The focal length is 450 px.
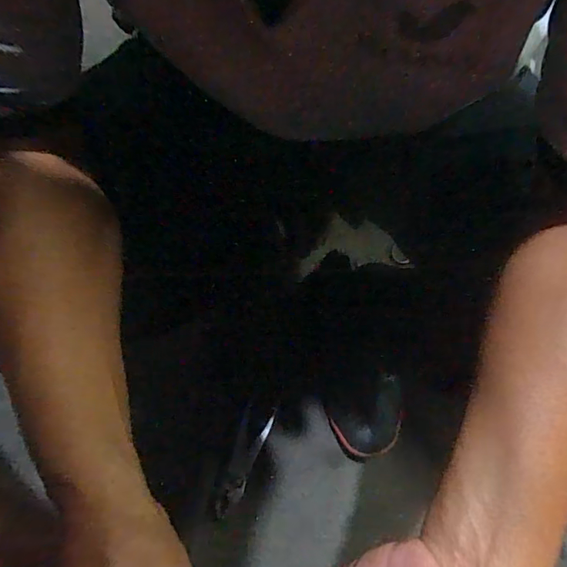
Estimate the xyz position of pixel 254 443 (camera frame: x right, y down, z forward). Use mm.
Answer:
(-37, 205, 584)

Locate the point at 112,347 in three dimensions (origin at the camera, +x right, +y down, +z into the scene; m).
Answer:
(-0.096, 0.036, 0.254)

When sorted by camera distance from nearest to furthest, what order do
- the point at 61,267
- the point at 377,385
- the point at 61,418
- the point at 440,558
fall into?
the point at 61,418, the point at 440,558, the point at 61,267, the point at 377,385

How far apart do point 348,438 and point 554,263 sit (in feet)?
1.374

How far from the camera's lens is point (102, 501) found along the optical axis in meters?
0.193

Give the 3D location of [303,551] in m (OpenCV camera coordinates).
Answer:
(0.023, 0.313, 0.531)

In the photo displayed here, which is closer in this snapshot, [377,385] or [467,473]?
[467,473]

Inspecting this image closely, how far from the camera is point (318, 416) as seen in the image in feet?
2.015

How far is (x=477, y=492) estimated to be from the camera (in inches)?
9.22

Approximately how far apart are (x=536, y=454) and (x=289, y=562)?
397 mm

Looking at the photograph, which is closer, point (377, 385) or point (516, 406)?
point (516, 406)

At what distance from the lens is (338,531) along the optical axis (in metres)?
0.547

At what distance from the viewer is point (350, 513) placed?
1.830 feet

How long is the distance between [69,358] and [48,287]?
4.4cm

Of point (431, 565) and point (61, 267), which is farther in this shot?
point (61, 267)

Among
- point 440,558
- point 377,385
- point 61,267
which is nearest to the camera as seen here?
point 440,558

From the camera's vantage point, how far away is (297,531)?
544 mm

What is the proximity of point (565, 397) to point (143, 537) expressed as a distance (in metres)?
0.208

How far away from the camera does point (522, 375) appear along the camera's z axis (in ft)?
0.774

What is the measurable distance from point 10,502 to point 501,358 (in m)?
0.290

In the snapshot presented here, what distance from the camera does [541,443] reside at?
0.737ft

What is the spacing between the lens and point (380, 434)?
0.584 meters

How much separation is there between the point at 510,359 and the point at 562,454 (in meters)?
0.050
